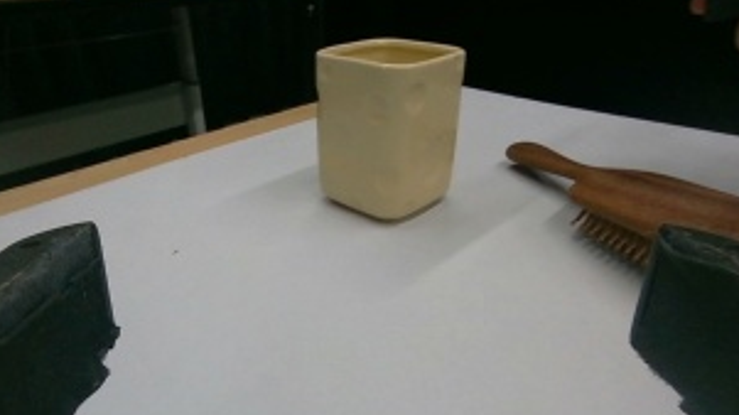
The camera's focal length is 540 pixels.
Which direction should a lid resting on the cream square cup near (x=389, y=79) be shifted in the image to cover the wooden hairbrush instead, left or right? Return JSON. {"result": "right"}
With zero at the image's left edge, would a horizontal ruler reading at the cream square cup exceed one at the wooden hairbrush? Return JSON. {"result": "no"}
